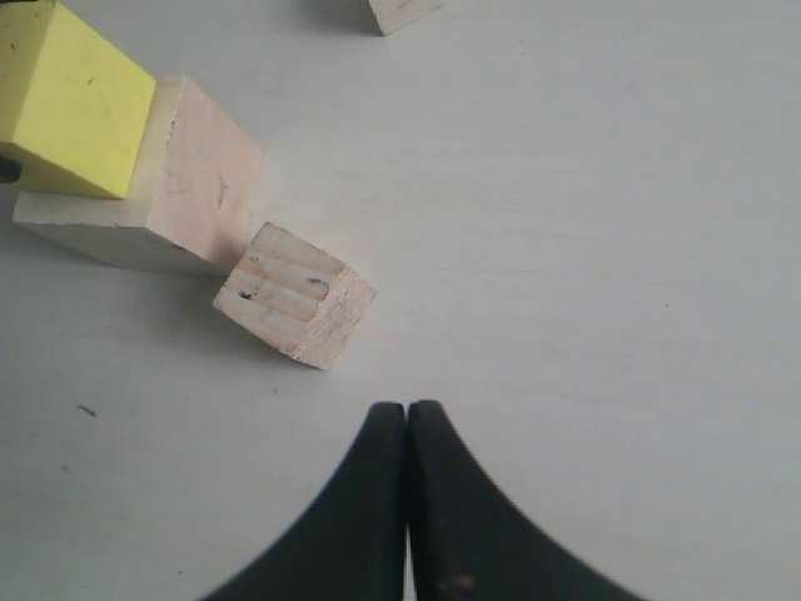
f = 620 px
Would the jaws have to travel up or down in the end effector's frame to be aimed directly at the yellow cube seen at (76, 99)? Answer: up
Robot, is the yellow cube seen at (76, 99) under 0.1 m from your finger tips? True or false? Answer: false
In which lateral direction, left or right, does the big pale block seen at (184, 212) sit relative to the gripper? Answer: left
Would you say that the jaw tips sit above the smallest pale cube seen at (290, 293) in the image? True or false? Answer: false
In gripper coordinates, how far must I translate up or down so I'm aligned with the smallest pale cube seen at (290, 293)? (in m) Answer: down 0.034 m
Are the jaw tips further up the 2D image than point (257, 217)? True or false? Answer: false
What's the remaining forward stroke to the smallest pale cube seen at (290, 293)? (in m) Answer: approximately 0.165 m
